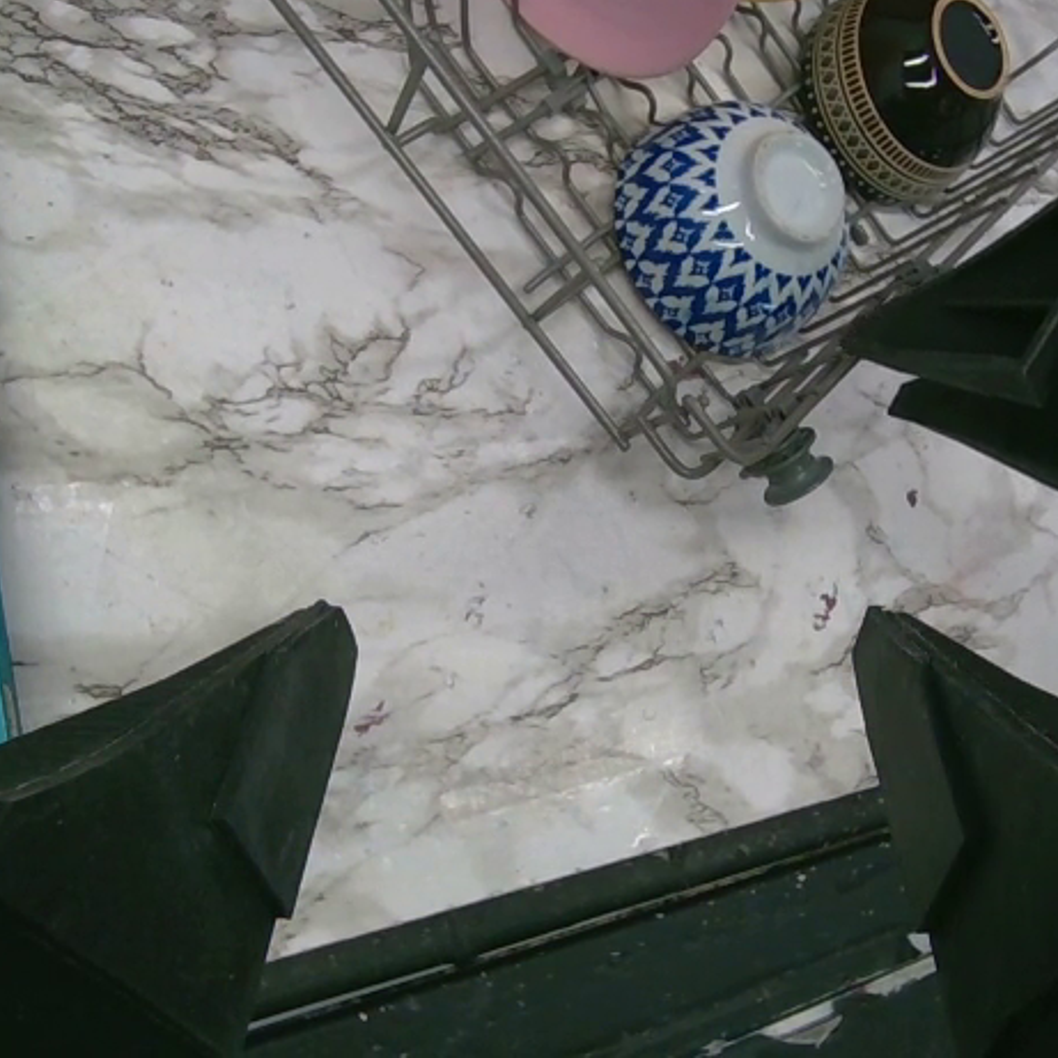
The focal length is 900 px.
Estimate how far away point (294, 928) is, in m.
0.316
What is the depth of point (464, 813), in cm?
34.8
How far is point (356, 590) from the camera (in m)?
0.338
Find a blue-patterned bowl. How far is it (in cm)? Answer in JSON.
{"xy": [730, 198], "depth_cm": 36.8}
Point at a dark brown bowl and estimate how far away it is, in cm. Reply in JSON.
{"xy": [907, 53], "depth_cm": 42.1}
